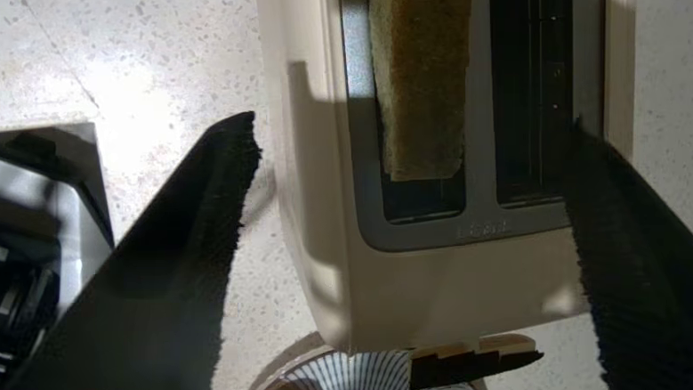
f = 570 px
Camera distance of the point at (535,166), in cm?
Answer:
20.9 cm.
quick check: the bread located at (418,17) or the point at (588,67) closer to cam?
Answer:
The bread located at (418,17).
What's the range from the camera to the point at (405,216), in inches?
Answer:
7.9 in.
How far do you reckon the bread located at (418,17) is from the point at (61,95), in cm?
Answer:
23.8 cm.
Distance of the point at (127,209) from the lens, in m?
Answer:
0.346 m.
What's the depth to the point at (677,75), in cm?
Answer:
39.2 cm.
